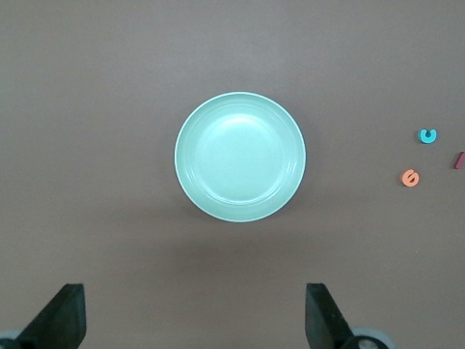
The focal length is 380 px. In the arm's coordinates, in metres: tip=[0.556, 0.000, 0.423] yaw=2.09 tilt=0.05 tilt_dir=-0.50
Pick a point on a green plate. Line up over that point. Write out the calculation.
Green plate: at (239, 151)
Going straight down, the gripper lands at: (224, 160)
Error right in the picture ~ 0.024 m
Error up in the picture ~ 0.014 m
Picture right, in the arm's axes = (cos(yaw), sin(yaw)) = (cos(2.09), sin(2.09)) = (-0.496, 0.868)
Picture up, in the arm's axes = (-sin(yaw), cos(yaw)) = (-0.868, -0.496)
Move = error right * picture right + error up * picture up = 0.024 * (-0.496, 0.868) + 0.014 * (-0.868, -0.496) = (-0.024, 0.014) m
Goal = tip + move = (0.556, 0.000) + (-0.024, 0.014) = (0.532, 0.014) m
Length of the move = sqrt((-0.024)**2 + 0.014**2) = 0.028 m
Lined up before the move (within 0.02 m)? 0.028 >= 0.02, so no
